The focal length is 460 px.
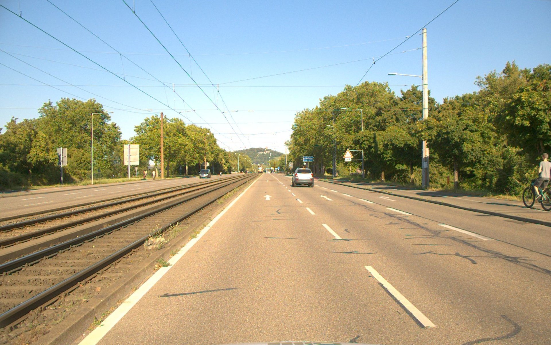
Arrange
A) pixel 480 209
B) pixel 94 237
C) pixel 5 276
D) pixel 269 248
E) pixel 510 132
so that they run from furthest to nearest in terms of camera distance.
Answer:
pixel 510 132 → pixel 480 209 → pixel 94 237 → pixel 269 248 → pixel 5 276

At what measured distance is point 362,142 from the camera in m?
48.6

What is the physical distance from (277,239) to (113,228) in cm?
508

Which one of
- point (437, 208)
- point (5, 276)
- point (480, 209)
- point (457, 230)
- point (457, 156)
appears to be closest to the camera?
point (5, 276)

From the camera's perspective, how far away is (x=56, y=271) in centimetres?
784

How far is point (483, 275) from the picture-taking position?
6835 millimetres

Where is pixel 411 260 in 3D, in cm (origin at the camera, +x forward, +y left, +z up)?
(797, -226, -149)

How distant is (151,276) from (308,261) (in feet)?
8.67

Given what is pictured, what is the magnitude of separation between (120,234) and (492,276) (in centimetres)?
921

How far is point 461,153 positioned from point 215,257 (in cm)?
2411

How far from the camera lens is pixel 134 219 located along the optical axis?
14701 millimetres

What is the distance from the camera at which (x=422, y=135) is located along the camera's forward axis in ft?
95.8

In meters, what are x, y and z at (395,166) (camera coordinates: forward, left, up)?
(47.86, -11.96, 0.34)

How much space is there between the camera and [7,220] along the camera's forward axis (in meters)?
14.6

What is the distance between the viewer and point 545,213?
50.8 ft

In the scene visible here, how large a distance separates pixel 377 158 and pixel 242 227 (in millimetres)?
37397

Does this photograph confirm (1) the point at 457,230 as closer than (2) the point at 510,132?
Yes

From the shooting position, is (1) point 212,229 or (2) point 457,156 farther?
(2) point 457,156

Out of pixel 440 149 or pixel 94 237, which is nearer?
pixel 94 237

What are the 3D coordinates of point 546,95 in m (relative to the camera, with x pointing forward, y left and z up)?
(17.93, -10.33, 2.74)

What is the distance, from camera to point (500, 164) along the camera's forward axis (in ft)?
92.1

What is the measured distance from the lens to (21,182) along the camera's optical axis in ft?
143

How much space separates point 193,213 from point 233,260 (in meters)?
9.48
